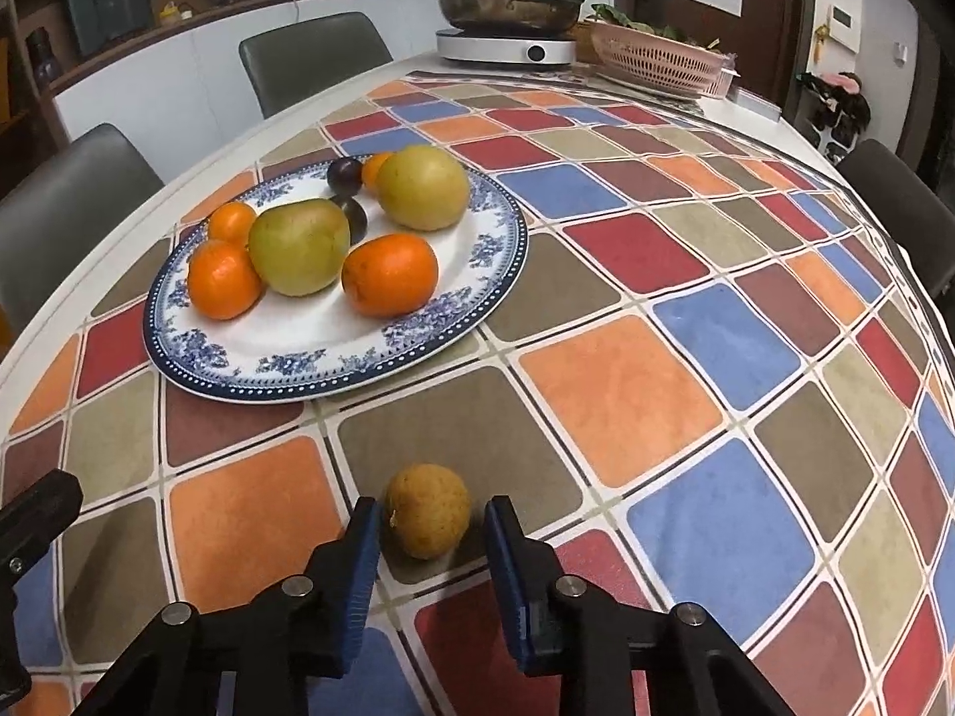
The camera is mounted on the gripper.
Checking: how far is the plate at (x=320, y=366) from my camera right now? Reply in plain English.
The estimated depth of the plate at (x=320, y=366) from the camera is 15.6 cm.
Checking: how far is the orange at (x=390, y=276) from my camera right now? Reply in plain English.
The estimated depth of the orange at (x=390, y=276) from the camera is 15.5 cm.
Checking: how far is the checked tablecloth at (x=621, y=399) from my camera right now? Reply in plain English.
The estimated depth of the checked tablecloth at (x=621, y=399) from the camera is 15.0 cm.
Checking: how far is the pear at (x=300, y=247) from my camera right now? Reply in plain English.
The estimated depth of the pear at (x=300, y=247) from the camera is 16.5 cm.
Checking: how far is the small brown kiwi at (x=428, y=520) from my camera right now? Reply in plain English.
The estimated depth of the small brown kiwi at (x=428, y=520) from the camera is 10.9 cm.
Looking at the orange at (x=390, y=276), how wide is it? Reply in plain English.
The span of the orange at (x=390, y=276) from edge to edge is 4.0 cm.
